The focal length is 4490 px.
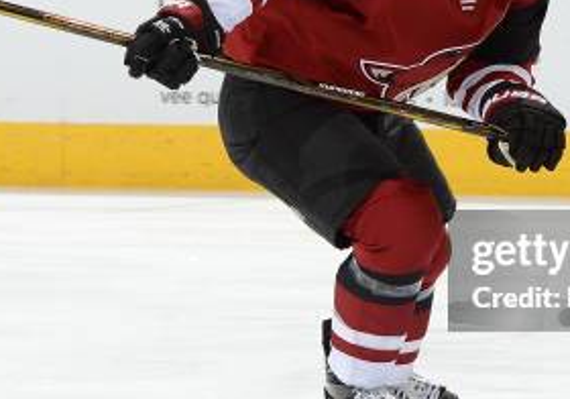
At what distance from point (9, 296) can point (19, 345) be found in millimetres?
1303

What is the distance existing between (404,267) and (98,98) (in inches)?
314

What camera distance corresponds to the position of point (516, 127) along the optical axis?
7062 millimetres

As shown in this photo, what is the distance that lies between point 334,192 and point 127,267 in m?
4.30

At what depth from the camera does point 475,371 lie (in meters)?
8.38

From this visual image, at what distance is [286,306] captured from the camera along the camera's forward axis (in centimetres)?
995

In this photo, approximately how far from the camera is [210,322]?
946cm

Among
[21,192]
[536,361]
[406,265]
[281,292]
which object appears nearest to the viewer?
[406,265]

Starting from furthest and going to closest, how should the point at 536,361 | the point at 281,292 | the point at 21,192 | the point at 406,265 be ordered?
1. the point at 21,192
2. the point at 281,292
3. the point at 536,361
4. the point at 406,265

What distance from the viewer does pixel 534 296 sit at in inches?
353

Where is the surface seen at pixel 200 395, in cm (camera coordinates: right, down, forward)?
(-15, 34, 783)

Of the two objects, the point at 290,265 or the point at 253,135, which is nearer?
the point at 253,135

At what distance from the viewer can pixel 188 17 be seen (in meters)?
6.58

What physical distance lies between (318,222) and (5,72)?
26.1ft

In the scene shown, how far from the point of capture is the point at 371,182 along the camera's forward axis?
6804mm

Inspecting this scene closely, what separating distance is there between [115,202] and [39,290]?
3.48 meters

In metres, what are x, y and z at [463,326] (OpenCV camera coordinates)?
(0.36, 0.26, 9.18)

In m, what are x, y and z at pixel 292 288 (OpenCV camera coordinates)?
(0.02, 0.21, 10.49)

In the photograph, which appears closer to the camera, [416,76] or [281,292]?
[416,76]

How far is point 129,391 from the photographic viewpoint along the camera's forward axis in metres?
7.90

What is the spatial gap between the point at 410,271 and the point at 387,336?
0.19 m

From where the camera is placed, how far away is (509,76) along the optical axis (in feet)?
24.2

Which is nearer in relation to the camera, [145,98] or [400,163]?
[400,163]
